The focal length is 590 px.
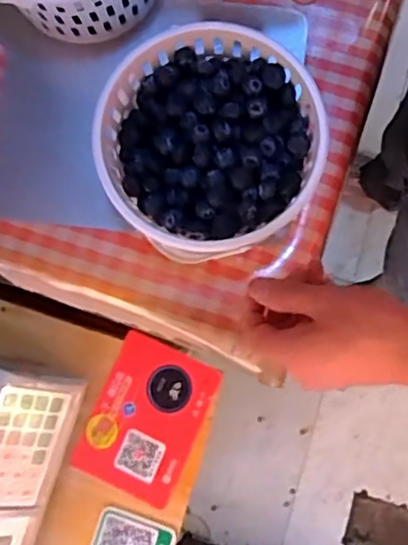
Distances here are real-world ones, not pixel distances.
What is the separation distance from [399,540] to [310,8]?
1175mm

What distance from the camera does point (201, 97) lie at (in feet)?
1.472

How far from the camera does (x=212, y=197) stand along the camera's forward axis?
0.438 metres

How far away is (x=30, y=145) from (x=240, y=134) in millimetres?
243

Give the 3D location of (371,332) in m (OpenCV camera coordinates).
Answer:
(0.105, 0.034, 0.384)

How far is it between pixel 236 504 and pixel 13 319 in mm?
817

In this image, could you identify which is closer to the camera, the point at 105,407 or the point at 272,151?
the point at 272,151

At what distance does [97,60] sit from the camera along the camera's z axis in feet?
1.908

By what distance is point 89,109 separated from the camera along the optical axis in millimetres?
596

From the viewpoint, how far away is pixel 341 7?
551mm

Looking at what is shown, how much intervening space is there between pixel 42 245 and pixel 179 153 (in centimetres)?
17.5

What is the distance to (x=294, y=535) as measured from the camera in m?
1.355

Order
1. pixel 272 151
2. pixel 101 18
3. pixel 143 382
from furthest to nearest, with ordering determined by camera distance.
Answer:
pixel 143 382 → pixel 101 18 → pixel 272 151

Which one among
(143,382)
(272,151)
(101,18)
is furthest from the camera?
(143,382)

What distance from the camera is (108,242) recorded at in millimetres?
553

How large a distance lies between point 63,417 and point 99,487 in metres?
0.094

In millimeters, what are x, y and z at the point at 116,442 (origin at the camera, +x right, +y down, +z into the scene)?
(-96, 180, 719)

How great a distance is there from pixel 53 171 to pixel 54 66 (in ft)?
0.354

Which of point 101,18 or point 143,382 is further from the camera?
point 143,382

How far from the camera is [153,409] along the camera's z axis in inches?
28.26

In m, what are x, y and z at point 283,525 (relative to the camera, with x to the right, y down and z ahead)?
(0.167, 0.502, 1.359)

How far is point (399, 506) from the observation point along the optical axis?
4.439 feet
